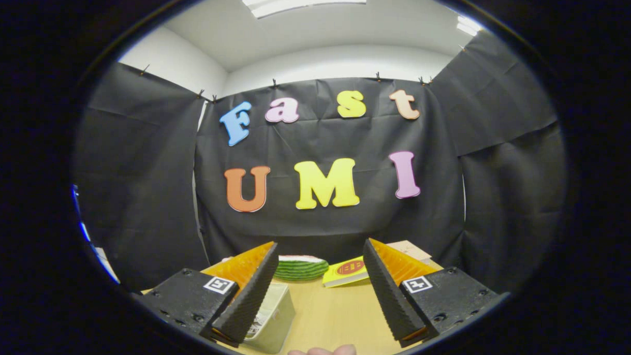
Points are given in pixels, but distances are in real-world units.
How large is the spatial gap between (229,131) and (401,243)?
1.421 m

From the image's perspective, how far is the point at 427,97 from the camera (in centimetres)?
85.8

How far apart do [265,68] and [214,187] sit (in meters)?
1.940

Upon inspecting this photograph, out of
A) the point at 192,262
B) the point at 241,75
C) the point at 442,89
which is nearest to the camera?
the point at 442,89

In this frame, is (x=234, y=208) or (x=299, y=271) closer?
(x=299, y=271)

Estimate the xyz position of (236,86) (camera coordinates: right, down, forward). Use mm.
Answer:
(-1096, -1446, 1836)

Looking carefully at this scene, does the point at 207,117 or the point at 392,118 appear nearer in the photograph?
the point at 392,118

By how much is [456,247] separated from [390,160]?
820 millimetres

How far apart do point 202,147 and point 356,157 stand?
3.840ft

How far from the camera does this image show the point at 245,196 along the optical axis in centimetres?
105.2

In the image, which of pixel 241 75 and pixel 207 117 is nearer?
pixel 207 117

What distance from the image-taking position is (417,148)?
87.6 cm

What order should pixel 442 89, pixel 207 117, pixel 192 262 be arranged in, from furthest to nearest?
pixel 207 117 > pixel 192 262 > pixel 442 89

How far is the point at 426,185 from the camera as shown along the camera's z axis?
2.832 ft

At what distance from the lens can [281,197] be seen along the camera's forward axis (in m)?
0.997

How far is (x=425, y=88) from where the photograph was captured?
2.850 ft

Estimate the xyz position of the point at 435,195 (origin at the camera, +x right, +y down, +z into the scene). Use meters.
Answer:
(0.713, 0.122, 0.824)

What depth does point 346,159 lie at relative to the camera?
965mm

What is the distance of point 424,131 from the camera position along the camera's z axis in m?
0.864

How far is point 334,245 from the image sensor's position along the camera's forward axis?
2.885ft

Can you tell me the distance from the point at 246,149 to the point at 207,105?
779mm

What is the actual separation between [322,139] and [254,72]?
186.3cm

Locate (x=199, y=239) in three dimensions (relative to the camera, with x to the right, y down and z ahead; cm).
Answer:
(-96.3, 57.3, 107.1)
